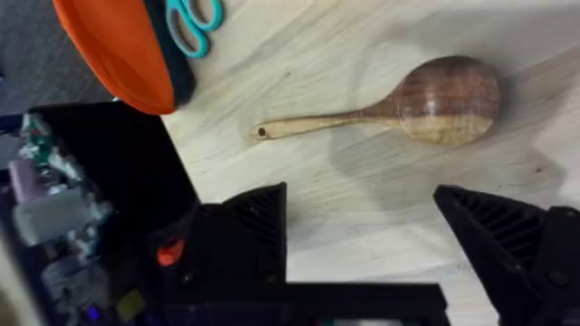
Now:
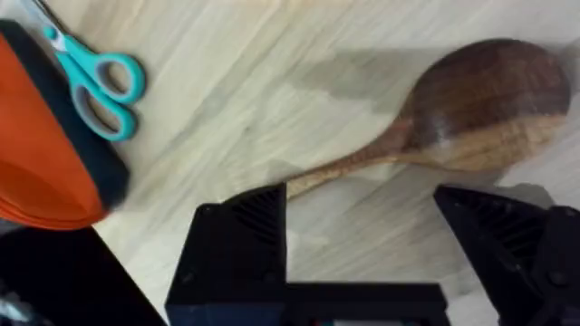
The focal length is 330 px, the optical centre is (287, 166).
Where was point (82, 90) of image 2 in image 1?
[174, 12]
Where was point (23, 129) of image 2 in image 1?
[130, 33]
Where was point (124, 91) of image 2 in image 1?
[206, 21]
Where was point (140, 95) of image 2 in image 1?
[216, 27]
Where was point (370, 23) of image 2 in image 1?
[393, 19]
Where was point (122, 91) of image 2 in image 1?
[204, 20]
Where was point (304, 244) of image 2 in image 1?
[306, 166]
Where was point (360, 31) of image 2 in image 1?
[384, 23]
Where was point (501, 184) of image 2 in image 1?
[447, 156]
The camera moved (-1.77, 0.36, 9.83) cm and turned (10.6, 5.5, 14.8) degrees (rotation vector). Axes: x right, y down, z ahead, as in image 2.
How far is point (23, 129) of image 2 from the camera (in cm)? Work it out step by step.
Same point in image 1: (130, 33)
Lens distortion: small
Without the rotation = (130, 33) rotated by (-10.6, -5.5, -14.8) degrees = (76, 142)
Shift in x = 76 − 23 = 53 px
Pixels from centre = 76 − 287 = -211 px
Depth = (focal length × move right − pixels from centre × move ahead) / shift = (330 × (-1.77) − (-211) × 9.83) / 53 = (-584.1 − (-2074.13)) / 53 = 1490.03 / 53 = 28.1 cm
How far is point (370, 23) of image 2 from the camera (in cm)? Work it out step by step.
Same point in image 1: (393, 19)
Lens distortion: small
Without the rotation = (393, 19) rotated by (-10.6, -5.5, -14.8) degrees = (324, 73)
Shift in y = 73 − 23 = 50 px
Pixels from centre = 73 − 166 = -93 px
Depth = (focal length × move down − pixels from centre × move ahead) / shift = (330 × 0.36 − (-93) × 9.83) / 50 = (118.8 − (-914.19)) / 50 = 1032.99 / 50 = 20.7 cm
